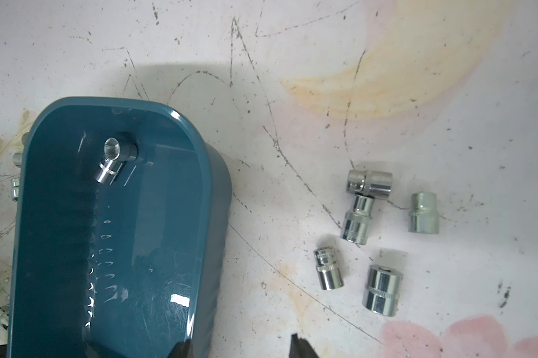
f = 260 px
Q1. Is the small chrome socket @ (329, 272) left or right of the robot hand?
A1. right

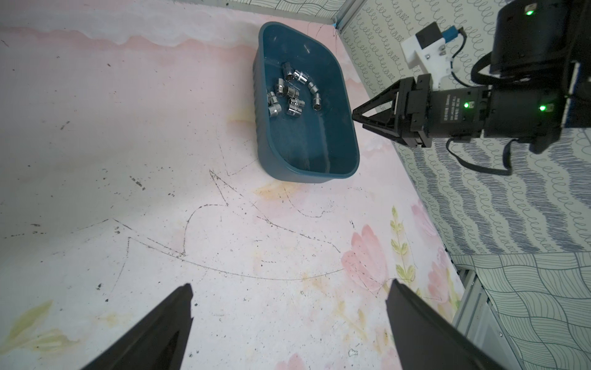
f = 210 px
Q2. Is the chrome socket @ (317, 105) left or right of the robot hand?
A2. right

